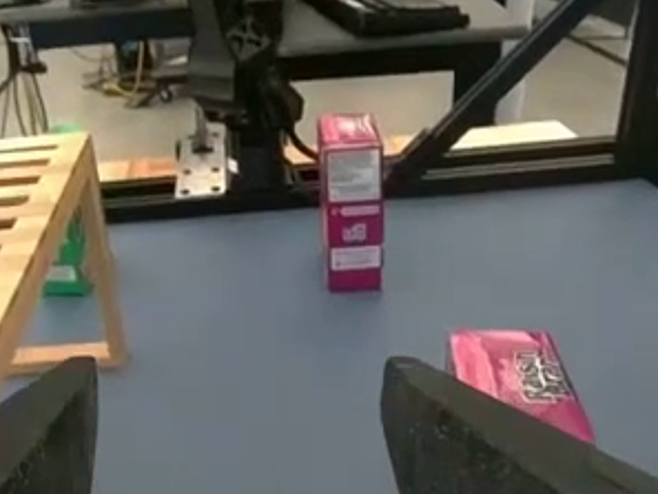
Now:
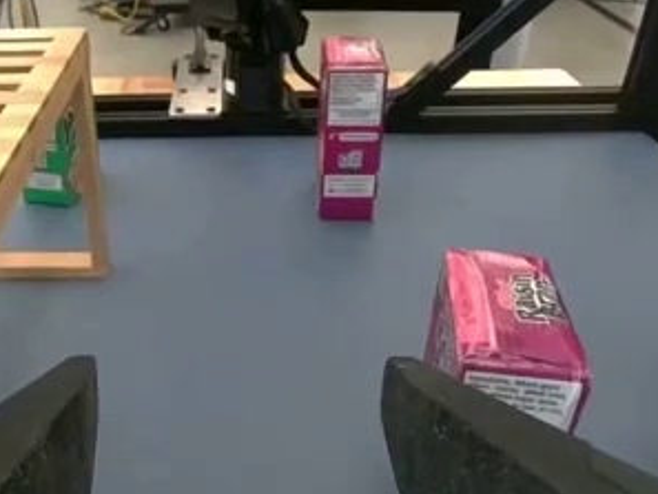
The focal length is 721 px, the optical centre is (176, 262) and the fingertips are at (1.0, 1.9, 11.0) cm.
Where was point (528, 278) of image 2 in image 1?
[532, 355]
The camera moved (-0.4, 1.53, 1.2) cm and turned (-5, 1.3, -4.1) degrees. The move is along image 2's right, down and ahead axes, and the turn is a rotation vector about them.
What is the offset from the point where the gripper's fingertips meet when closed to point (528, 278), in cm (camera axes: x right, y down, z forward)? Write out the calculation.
Match in image 1: (532, 355)
Lens distortion: small
Corrected for the turn = (532, 355) rotated by (5, -1.3, 4.1) degrees = (504, 315)
Shift in y = 315 - 278 = 37 px
Pixels from centre = 315 - 262 = 53 px
Depth = (focal length × move down - pixels from centre × move ahead) / shift = (721 × 1.53 - 53 × 1.2) / 37 = (1103.13 - 63.6) / 37 = 1039.53 / 37 = 28.1 cm
Right of the camera = (x - centre x) × depth / focal length = (528 - 176) × 28.1 / 721 = 13.7 cm
Down from the camera = (y - centre y) × depth / focal length = (278 - 262) × 28.1 / 721 = 0.6 cm
Offset = (right, down, depth) - fingertips = (13.7, 0.6, 28.1) - (1.0, 1.9, 11.0) = (12.7, -1.3, 17.1) cm
Between the fingers? no
